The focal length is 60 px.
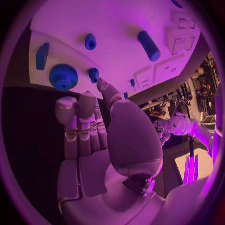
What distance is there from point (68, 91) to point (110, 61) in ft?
0.438

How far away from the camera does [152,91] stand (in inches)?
13.23

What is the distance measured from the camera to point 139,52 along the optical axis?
89 millimetres

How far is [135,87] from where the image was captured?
0.239 meters

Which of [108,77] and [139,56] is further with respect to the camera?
[108,77]

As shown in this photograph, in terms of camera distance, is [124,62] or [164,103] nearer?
[124,62]

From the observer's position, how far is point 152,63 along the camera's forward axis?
124 millimetres

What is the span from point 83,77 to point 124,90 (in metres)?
0.172

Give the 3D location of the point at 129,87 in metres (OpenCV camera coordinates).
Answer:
(0.072, -0.078, 0.229)

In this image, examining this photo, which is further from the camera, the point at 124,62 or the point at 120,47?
the point at 124,62

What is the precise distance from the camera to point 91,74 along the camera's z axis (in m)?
0.114

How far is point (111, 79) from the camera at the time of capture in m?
0.162

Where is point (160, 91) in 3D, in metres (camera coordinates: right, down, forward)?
(0.361, -0.121, 0.369)

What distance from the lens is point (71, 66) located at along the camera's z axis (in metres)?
0.092

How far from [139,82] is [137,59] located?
9.7cm

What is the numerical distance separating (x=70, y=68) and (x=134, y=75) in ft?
0.541

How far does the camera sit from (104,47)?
0.236ft
